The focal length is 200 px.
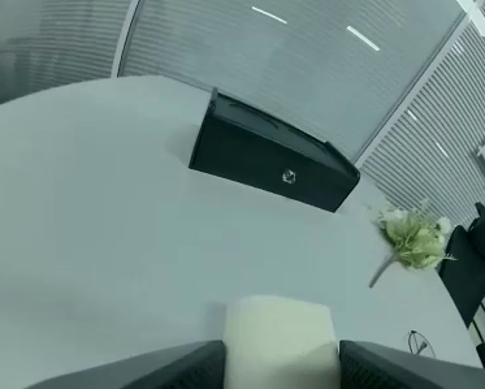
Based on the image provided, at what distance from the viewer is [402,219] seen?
32.8 cm

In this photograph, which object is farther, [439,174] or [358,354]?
[439,174]

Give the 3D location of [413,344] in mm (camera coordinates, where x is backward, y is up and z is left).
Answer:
(-131, -168, -201)

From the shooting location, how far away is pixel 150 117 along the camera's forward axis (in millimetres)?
352

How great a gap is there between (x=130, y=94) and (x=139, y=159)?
0.321 m

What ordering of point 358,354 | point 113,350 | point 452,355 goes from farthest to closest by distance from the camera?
1. point 452,355
2. point 113,350
3. point 358,354

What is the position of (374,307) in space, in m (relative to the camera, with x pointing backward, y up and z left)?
(-0.163, -0.122, -0.148)

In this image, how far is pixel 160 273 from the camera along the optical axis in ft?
0.414

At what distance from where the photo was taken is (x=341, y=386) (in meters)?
0.058

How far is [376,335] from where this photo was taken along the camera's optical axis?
0.432 ft

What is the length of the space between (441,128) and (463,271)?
26.92 inches

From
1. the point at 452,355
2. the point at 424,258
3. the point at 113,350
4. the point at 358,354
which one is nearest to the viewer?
the point at 358,354

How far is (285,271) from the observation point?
166mm

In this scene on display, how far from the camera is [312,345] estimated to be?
2.94 inches

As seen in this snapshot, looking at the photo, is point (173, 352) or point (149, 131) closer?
point (173, 352)

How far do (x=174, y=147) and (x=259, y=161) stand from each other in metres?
0.123

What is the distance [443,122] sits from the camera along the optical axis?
0.662 meters

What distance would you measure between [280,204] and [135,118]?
27.9cm

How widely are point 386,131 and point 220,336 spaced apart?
0.973m

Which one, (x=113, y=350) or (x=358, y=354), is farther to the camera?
(x=113, y=350)

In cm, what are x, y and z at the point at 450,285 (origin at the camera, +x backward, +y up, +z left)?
(-43.9, -30.2, -79.3)

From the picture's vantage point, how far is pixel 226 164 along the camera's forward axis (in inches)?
9.88

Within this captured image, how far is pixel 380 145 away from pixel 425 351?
881 mm
